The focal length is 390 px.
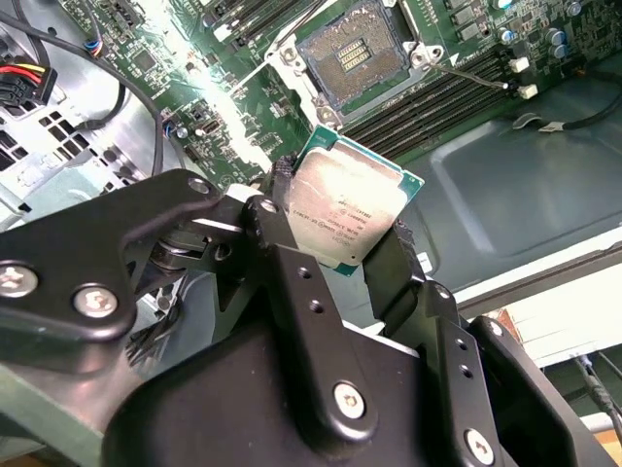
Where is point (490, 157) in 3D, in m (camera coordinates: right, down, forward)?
(0.121, -0.049, 0.256)

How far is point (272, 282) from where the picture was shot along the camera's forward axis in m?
0.087

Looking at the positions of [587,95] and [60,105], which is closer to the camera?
[587,95]

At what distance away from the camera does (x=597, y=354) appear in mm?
458

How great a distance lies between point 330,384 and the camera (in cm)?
6.5

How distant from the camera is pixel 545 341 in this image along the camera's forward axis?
0.458 meters

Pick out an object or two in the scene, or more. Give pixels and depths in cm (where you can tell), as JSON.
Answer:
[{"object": "thin wire locking lever", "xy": [472, 78]}, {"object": "cpu", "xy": [350, 209], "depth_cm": 14.7}]

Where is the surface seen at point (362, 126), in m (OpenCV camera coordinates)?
(0.038, -0.075, 0.281)

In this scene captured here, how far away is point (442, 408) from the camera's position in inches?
2.95

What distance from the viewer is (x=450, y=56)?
0.831 ft

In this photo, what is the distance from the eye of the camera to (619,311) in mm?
426

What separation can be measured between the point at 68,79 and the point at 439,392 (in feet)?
1.051

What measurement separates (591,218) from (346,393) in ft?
0.564

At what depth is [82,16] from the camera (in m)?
0.243

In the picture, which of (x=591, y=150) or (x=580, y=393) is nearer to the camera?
(x=591, y=150)

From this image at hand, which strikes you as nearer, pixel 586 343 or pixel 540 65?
pixel 540 65

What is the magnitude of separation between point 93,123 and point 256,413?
29.3 cm

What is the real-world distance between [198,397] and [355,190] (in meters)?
0.099
